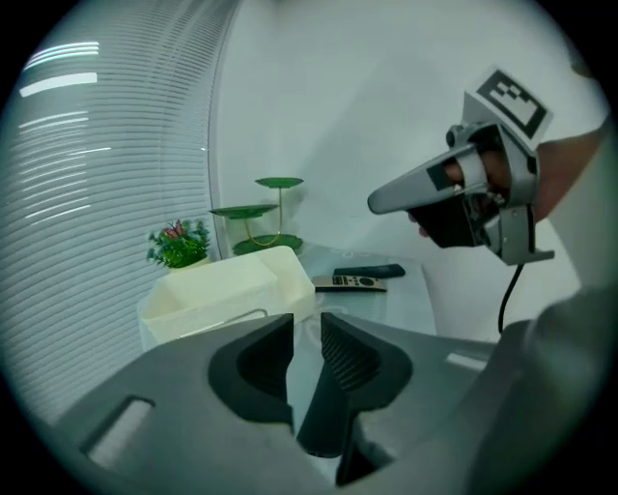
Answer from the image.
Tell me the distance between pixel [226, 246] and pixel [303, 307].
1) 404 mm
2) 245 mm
1
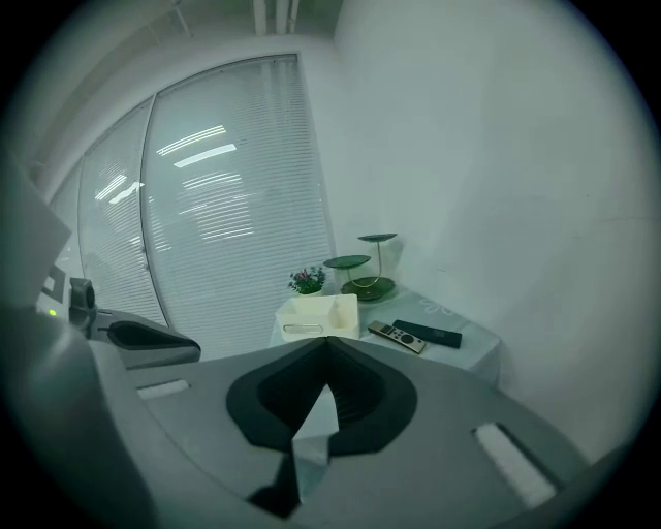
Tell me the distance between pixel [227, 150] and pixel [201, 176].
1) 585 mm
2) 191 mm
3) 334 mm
2
